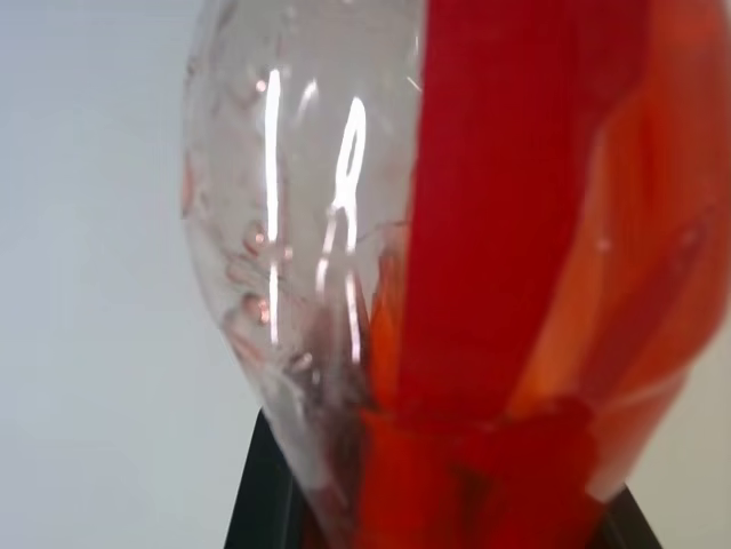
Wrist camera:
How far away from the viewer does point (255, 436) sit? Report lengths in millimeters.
69 millimeters
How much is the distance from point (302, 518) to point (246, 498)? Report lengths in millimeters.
9 millimeters
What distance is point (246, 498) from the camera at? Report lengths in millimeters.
62 millimeters
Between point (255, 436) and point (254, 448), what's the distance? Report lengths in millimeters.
2 millimeters
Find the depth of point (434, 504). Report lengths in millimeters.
56 millimeters
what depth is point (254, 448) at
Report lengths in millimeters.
68 millimeters
